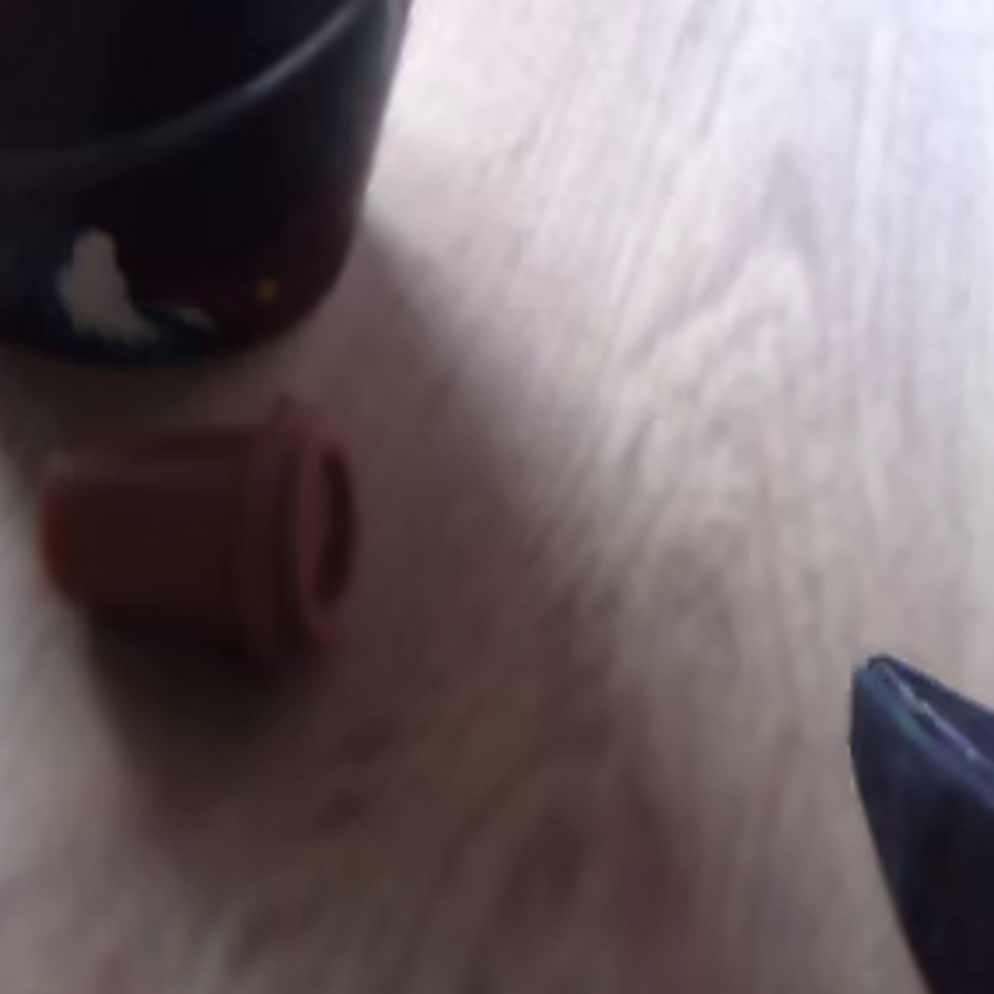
Next, the distance between the wooden table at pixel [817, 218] and the coffee capsule at pixel [197, 533]. -> about 5.3in
Give your best guess for how wide the coffee capsule is. -> about 1.4in
Range to the wooden table? -> about 10.2in
what depth is the coffee capsule at -> about 6.9in
